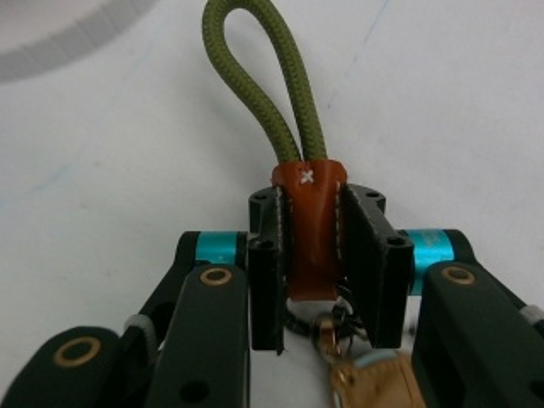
Calculate the distance from the spot at pixel 232,357 to the spot at pixel 21,305.
Options: 10.7 cm | 73.3 cm | 20.3 cm | 38.5 cm
10.7 cm
What's the range from the camera to the spot at pixel 45,17?
Options: 7.5 cm | 12.7 cm
12.7 cm
Depth estimate for the spot at pixel 232,357, please.
Options: 9.2 cm | 4.8 cm
4.8 cm
Tell me the distance between the camera and the spot at pixel 225,116.
Options: 20.7 cm | 31.7 cm | 48.6 cm | 13.5 cm
13.5 cm
Is the spot at pixel 420,75 more than 6 cm from where the picture was taken?
Options: Yes | No
Yes
What's the range from the camera to the spot at pixel 266,75?
Options: 13.8 cm | 21.3 cm | 33.0 cm
13.8 cm
How far is the spot at pixel 21,305 from me, looking through this camera?
Options: 17.3 cm | 12.1 cm
12.1 cm
distance from camera to the spot at pixel 361,131?
Options: 7.7 cm | 2.6 cm | 4.5 cm | 13.4 cm
13.4 cm
